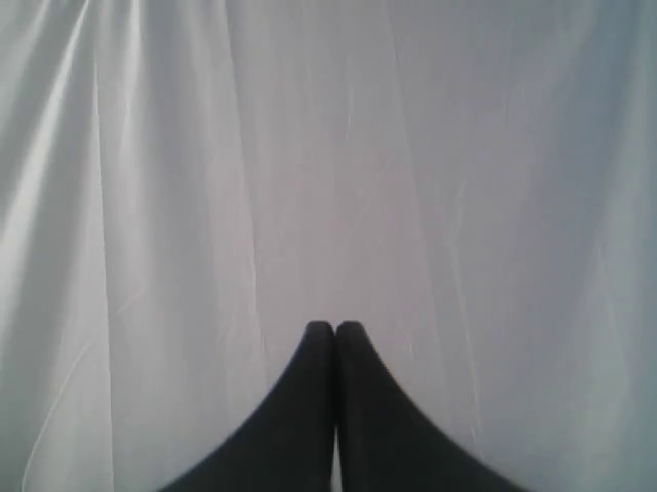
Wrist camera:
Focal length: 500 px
### Straight-line distance, the spot at (x=169, y=393) to the spot at (x=408, y=189), in cm? A rough figure will do.
40 centimeters

### How much distance separates the camera from the spot at (x=148, y=51), in cm? A rough figure will do.
65 centimeters

### Give me the direct distance from the spot at (x=209, y=265) to the spot at (x=400, y=104). Report lengths in cm. A rough figure will do.
33 centimeters

